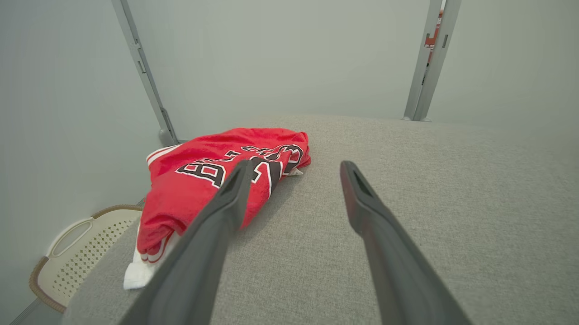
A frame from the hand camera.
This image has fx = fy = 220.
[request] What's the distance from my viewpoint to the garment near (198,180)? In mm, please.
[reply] Roughly 227 mm from the viewpoint.
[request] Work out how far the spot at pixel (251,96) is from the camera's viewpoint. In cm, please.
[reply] 85.5 cm from the camera.
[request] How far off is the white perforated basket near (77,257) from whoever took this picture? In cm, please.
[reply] Approximately 50.9 cm.
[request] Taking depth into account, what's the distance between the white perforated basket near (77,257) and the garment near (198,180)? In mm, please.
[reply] Just about 557 mm.
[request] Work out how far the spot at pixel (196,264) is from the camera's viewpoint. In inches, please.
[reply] Its depth is about 2.4 in.
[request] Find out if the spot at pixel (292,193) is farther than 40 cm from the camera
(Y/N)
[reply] N
